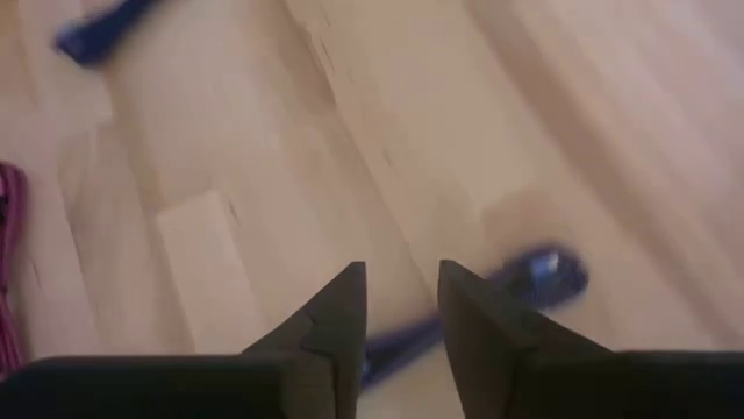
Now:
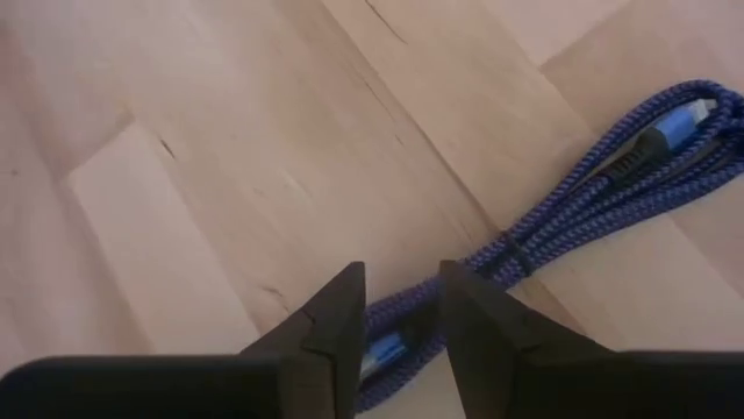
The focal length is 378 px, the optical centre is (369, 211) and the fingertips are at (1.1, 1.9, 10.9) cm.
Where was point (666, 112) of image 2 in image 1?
[536, 259]
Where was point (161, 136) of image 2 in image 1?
[230, 201]
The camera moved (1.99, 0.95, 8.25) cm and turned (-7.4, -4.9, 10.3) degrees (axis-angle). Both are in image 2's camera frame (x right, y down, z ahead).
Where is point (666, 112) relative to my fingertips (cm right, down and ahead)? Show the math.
Match in image 1: (536, 259)
Lens distortion: small
Corrected for the turn = (536, 259) rotated by (7.4, 4.9, -10.3) degrees = (577, 176)
Parallax in x = 577 − 666 = -89 px
Pixels from centre = 577 − 369 = 208 px
Depth = (focal length × move right − pixels from centre × move ahead) / parallax = (378 × 1.99 − 208 × 8.25) / (-89) = (752.22 − 1716) / (-89) = -963.78 / (-89) = 10.8 cm
Right of the camera = (x − centre x) × depth / focal length = (666 − 369) × 10.8 / 378 = 8.5 cm
Down from the camera = (y − centre y) × depth / focal length = (112 − 211) × 10.8 / 378 = -2.8 cm
Offset = (right, down, depth) − fingertips = (8.5, -2.8, 10.8) − (1.1, 1.9, 10.9) = (7.4, -4.7, -0.1) cm
Between the fingers? no
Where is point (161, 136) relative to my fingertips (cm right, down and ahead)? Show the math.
Match in image 1: (230, 201)
Lens distortion: small
Corrected for the turn = (230, 201) rotated by (7.4, 4.9, -10.3) degrees = (261, 175)
Parallax in x = 261 − 161 = 100 px
Pixels from centre = 261 − 369 = -108 px
Depth = (focal length × move right − pixels from centre × move ahead) / parallax = (378 × 1.99 − (-108) × 8.25) / 100 = (752.22 − (-891)) / 100 = 1643.22 / 100 = 16.4 cm
Right of the camera = (x − centre x) × depth / focal length = (161 − 369) × 16.4 / 378 = -9.0 cm
Down from the camera = (y − centre y) × depth / focal length = (136 − 211) × 16.4 / 378 = -3.3 cm
Offset = (right, down, depth) − fingertips = (-9.0, -3.3, 16.4) − (1.1, 1.9, 10.9) = (-10.1, -5.2, 5.5) cm
Between the fingers? no
